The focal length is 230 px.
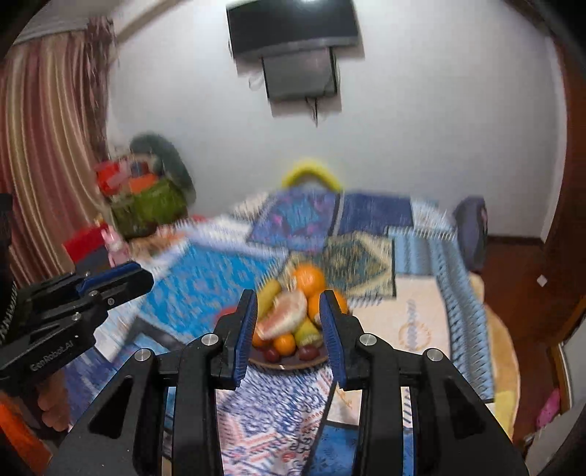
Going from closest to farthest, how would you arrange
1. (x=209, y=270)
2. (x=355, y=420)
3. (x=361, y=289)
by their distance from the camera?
(x=355, y=420), (x=361, y=289), (x=209, y=270)

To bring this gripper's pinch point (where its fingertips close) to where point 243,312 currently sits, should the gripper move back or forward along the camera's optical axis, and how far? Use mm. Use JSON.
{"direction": "back", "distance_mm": 36}

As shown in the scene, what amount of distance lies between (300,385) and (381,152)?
126.5 centimetres

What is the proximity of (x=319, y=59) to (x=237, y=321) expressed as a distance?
128.6 cm

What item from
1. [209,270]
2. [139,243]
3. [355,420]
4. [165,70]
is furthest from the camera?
[165,70]

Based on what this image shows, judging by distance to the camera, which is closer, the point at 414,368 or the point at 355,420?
the point at 414,368

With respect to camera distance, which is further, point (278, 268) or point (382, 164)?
point (382, 164)

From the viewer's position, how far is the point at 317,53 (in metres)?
0.87

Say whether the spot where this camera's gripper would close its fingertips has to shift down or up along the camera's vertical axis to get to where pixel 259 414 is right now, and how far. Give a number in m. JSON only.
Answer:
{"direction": "down", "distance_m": 0.177}

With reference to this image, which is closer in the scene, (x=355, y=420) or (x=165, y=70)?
(x=355, y=420)

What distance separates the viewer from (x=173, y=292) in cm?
40.7

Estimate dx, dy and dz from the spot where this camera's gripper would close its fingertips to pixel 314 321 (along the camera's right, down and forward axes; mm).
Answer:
(40, 77, 184)

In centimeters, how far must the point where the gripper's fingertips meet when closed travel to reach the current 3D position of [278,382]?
19.7

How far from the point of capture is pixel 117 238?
0.81 metres

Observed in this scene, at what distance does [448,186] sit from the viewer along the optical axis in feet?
3.70

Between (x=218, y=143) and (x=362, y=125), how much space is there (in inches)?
36.26

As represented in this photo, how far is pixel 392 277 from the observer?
40.7 centimetres

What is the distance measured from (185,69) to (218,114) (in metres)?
0.46

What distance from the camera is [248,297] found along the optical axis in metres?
0.10

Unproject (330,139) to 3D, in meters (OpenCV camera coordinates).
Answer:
(0.257, -0.595, 1.199)

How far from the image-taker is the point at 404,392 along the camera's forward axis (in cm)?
21.3

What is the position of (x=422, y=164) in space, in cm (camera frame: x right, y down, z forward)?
(80.8, -46.1, 111.4)

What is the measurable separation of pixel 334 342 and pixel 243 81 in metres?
1.47

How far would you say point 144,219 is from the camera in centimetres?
130.5

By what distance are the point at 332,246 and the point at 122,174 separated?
60.86 inches

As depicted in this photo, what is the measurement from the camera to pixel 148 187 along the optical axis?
131.6cm

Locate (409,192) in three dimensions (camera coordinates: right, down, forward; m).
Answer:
(0.764, -0.309, 1.235)
